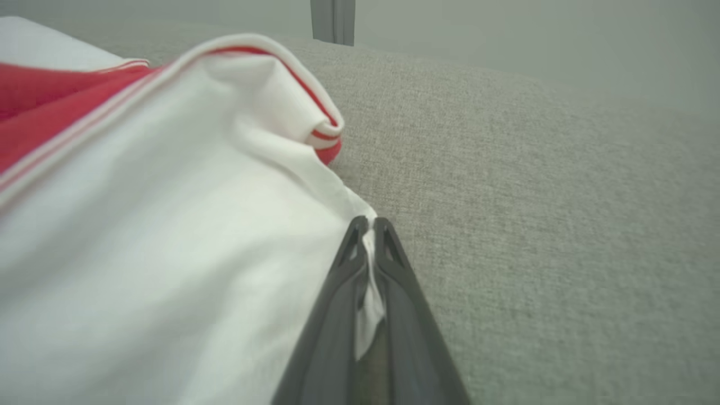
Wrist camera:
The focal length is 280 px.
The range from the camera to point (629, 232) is 11.1 cm.
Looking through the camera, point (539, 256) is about 10.1 cm away.
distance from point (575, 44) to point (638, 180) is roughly 40.1 cm
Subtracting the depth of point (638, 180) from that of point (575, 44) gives 27.4 cm.
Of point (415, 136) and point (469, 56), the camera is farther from point (469, 56).
